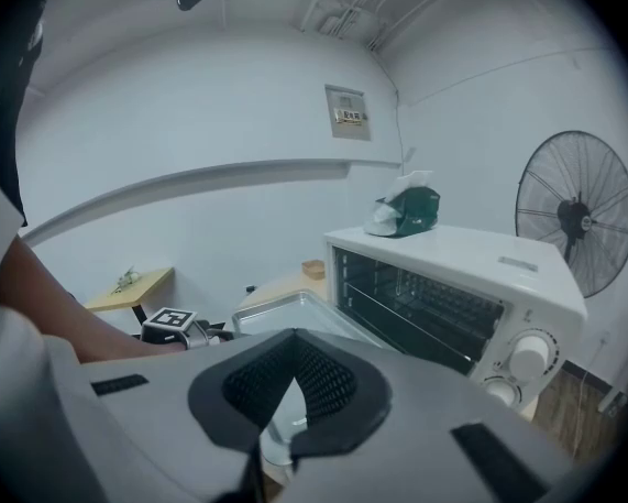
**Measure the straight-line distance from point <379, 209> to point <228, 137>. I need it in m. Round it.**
1.32 meters.

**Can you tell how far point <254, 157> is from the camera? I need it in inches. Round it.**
44 inches.

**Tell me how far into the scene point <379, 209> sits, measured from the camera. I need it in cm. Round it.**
27 centimeters.

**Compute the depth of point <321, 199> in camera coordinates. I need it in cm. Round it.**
154 centimeters.

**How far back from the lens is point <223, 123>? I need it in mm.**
971 millimeters.

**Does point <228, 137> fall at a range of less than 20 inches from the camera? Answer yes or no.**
No.

